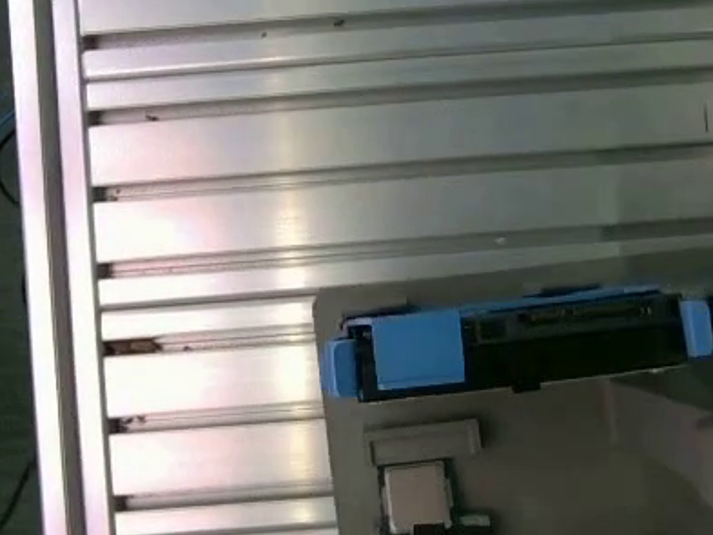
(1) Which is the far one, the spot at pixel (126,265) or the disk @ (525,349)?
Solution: the spot at pixel (126,265)
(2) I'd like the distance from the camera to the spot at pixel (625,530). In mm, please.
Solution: 351 mm
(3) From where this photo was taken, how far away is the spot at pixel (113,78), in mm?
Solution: 387 mm
